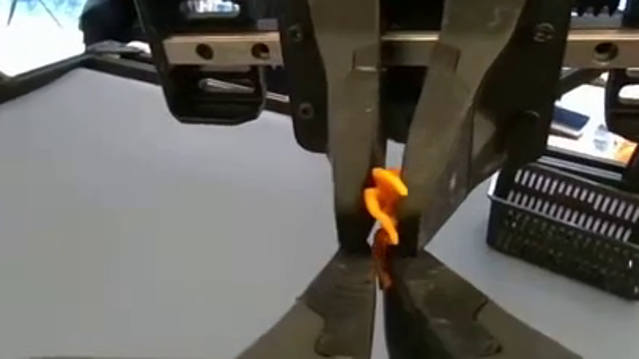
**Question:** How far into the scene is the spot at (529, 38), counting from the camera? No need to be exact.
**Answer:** about 13 centimetres

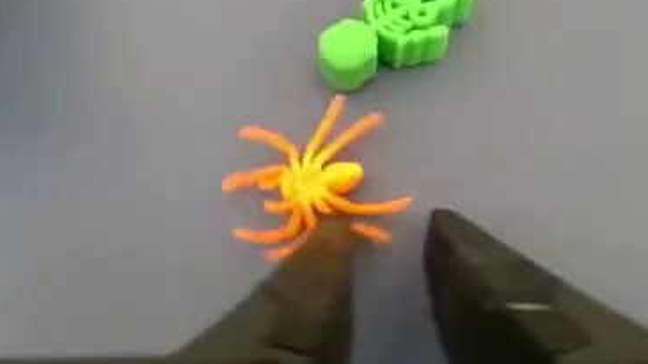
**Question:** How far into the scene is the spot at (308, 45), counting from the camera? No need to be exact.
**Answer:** about 13 centimetres

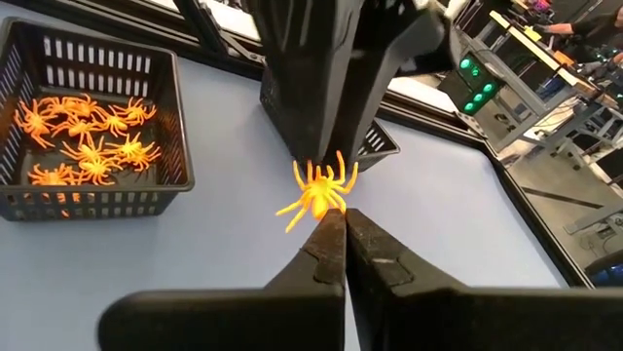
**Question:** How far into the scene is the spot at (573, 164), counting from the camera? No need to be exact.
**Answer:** about 347 centimetres

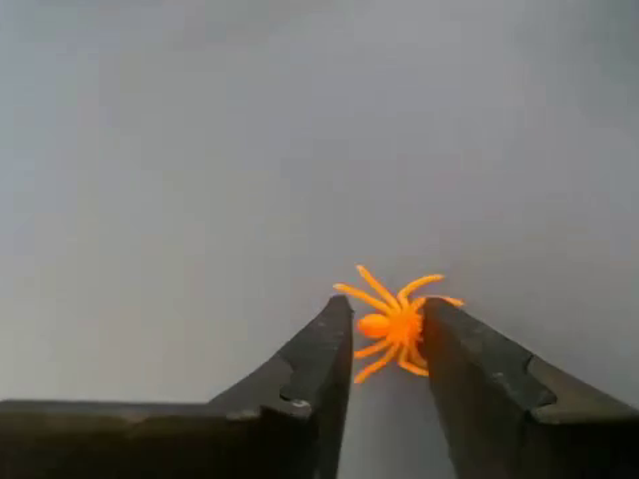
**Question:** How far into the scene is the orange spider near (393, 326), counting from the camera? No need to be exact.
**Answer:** about 11 centimetres

